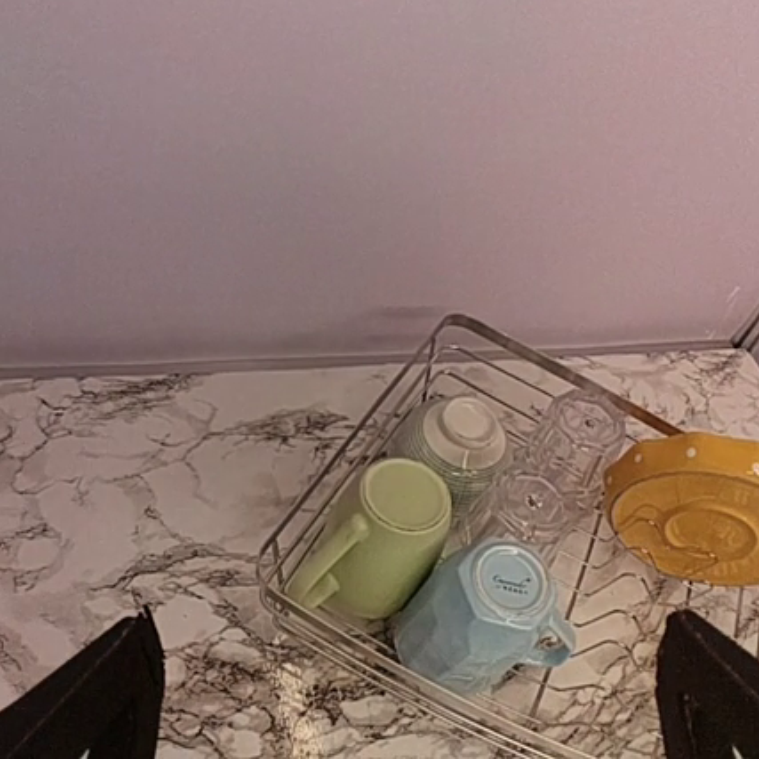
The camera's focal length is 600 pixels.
Prompt: What vertical jog, in the gripper's frame, puts the fingertips in line with the rack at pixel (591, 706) in meters?
Response: 0.336 meters down

Prompt: how far the light blue mug from gripper fingers
Give it in meters.
Response: 0.239 meters

Prompt: Is the pale green cup positioned to the left or right of the gripper in this frame?
Response: Left

Prompt: Tell me whether the rack sits left of the fingers.
Response: No

Prompt: Is the rack still farther away than 0.08 meters along the line the tool tip is pointing?
Response: Yes

Prompt: Ignoring left-right and up-down, how far ahead of the fingers along the gripper's axis is the pale green cup in meters?
Response: 0.201 meters

